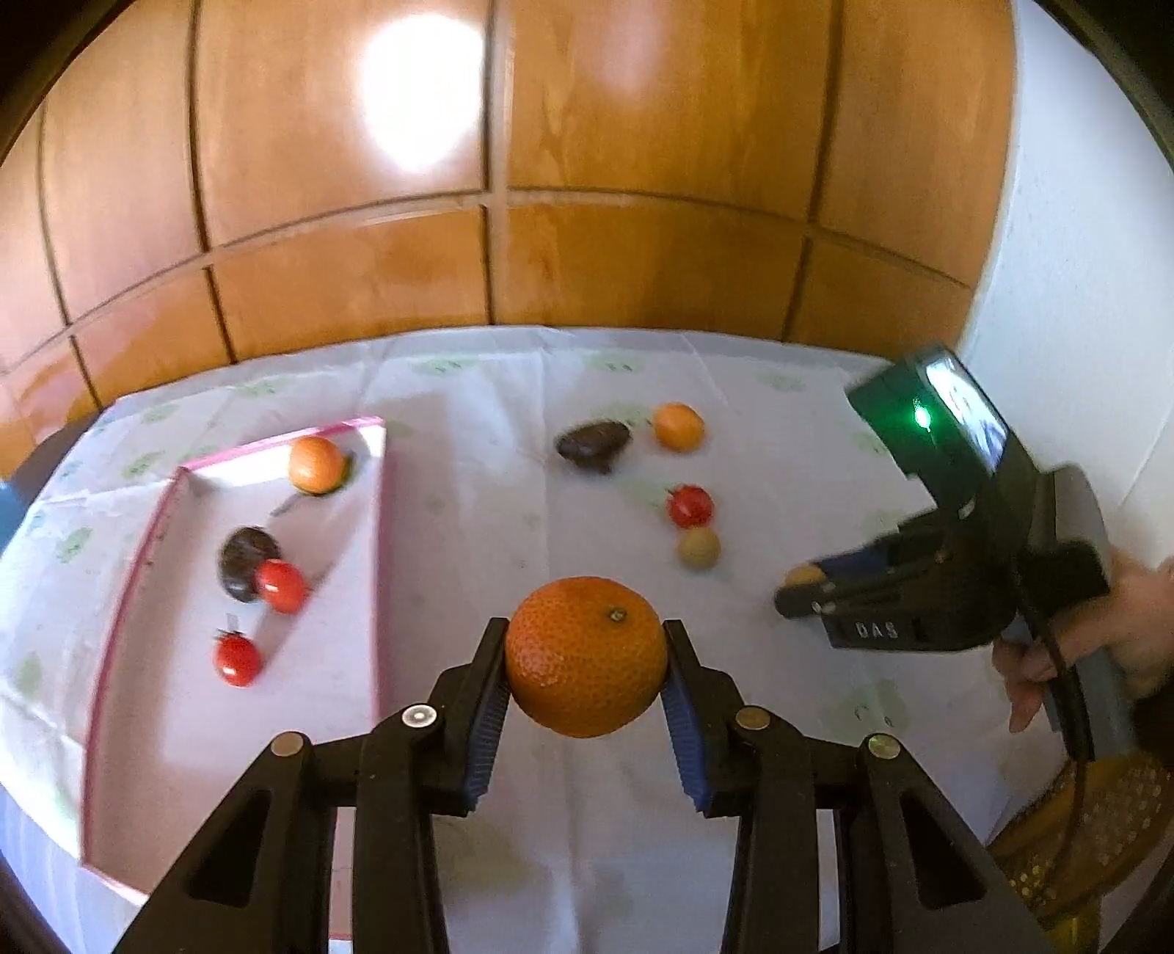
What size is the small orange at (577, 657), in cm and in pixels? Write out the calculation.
Real size ≈ 3.6 cm
Edge pixels: (505, 657), (667, 657)
Size in the image = 667 - 505 = 162 px
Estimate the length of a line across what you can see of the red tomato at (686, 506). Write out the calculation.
Real size ≈ 2.9 cm
Edge pixels: (666, 506), (713, 506)
Size in the image = 713 - 666 = 47 px
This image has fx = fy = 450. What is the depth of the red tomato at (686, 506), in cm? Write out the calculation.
Distance from the camera = focal length × real size / size in the image = 450 × 2.9 / 47 = 27.8 cm
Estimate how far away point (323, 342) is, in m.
0.470
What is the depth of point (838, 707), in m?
0.189
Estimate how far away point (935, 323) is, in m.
0.513
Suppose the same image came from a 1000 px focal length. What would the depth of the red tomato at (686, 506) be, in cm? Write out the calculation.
Distance from the camera = focal length × real size / size in the image = 1000 × 2.9 / 47 = 61.7 cm
